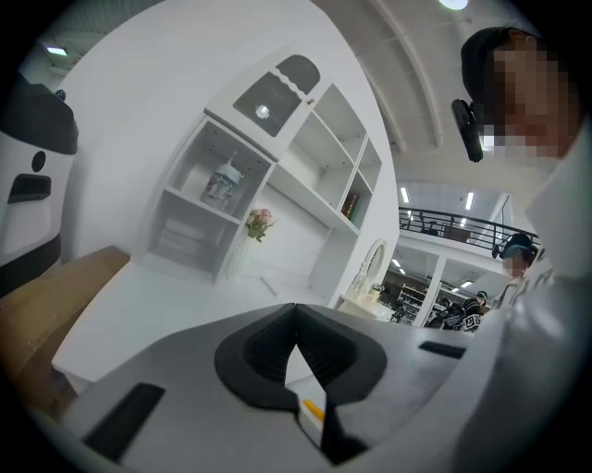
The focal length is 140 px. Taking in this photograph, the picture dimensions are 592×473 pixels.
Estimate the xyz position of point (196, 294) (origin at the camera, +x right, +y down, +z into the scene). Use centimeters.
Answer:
(-29.4, 17.1, 34.8)

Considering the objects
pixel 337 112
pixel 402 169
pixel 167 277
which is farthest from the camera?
pixel 402 169

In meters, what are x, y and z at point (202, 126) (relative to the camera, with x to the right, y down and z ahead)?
(-0.283, -0.337, 0.309)

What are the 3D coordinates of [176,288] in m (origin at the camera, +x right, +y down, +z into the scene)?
(-0.339, 0.148, 0.313)

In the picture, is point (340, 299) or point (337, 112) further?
point (340, 299)

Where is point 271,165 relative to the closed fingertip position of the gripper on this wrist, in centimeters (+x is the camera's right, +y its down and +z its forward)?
(-9.4, -31.0, 35.6)

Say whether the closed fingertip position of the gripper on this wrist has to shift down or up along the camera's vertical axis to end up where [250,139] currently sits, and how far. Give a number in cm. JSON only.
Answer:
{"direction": "up", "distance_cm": 37.2}

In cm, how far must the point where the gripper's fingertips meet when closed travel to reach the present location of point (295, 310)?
1.4

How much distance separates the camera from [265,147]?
1.391 ft

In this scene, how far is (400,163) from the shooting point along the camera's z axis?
4496mm

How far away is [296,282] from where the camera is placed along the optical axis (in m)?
0.976

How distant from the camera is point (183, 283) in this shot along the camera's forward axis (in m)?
0.356

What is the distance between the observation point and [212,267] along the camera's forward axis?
22.19 inches

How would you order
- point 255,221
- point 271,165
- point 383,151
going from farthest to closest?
point 383,151
point 255,221
point 271,165

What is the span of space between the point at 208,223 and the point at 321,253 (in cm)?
79.4

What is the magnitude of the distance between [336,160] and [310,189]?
0.362 m

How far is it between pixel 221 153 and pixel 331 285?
97.5 centimetres

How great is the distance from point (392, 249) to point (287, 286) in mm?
2263

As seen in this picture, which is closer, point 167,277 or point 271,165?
point 167,277

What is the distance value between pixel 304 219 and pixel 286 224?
146mm

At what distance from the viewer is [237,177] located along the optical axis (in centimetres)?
43.5

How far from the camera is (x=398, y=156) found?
178.44 inches

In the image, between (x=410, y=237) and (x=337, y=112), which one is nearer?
(x=337, y=112)

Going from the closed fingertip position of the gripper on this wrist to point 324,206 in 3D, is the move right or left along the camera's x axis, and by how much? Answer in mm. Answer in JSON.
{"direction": "right", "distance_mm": 139}

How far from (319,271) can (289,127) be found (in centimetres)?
90.2

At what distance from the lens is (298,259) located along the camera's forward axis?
0.955 metres

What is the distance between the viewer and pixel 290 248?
2.962 feet
